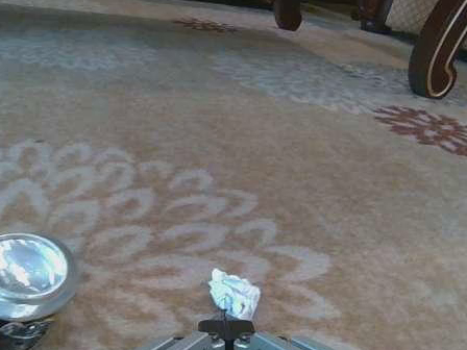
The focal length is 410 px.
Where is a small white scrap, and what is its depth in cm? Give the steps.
Location: (235, 291)
Edge pixels: (209, 287), (258, 305)
Size in the image = √((258 - 209)² + (305 - 287)²) = 52 px
Physical size ≈ 3.5 cm
Distance = focal length · physical size / size in the image = 410 · 3.5 / 52 = 27.6 cm
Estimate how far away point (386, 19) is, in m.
1.64
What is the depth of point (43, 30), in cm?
87.0
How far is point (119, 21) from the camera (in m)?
1.09
